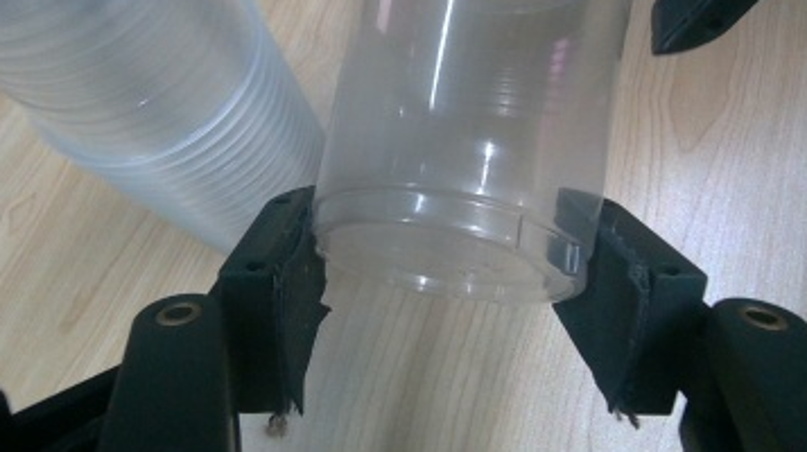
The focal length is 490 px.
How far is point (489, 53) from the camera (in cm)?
7.9
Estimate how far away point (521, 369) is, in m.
0.18
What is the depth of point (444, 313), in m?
0.19
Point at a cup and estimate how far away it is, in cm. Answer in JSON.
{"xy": [457, 202], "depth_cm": 7.8}
